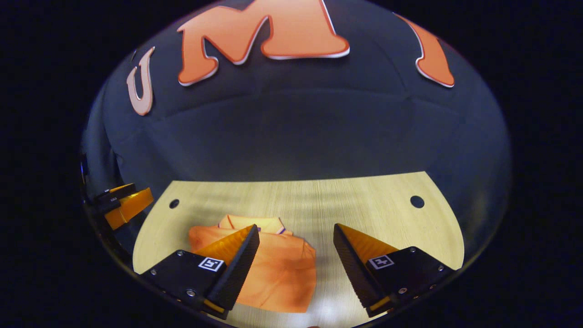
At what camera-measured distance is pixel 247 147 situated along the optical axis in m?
0.35

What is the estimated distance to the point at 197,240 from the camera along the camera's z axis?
277mm

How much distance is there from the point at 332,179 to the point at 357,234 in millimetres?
330

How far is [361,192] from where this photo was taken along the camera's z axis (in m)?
0.38

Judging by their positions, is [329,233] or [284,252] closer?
[284,252]

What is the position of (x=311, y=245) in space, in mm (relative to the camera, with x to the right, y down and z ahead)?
(40, 188, 268)

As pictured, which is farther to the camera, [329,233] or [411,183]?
[411,183]

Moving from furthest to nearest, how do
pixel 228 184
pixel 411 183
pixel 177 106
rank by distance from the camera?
pixel 228 184
pixel 411 183
pixel 177 106

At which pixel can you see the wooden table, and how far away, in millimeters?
(364,205), 334 millimeters

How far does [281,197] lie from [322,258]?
0.720 ft

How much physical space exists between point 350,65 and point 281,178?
1.248 ft

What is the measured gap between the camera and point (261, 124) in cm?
29.6

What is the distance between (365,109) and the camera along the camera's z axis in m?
0.24

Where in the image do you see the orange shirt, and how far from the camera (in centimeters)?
[273,269], 22.0 centimeters

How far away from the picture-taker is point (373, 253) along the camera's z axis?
0.250ft

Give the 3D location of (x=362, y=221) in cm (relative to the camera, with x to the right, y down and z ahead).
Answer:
(16.6, 14.4, 29.5)

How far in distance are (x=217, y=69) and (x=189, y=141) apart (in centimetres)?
25.5

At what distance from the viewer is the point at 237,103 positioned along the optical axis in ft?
0.84

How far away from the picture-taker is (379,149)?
31.7 centimetres
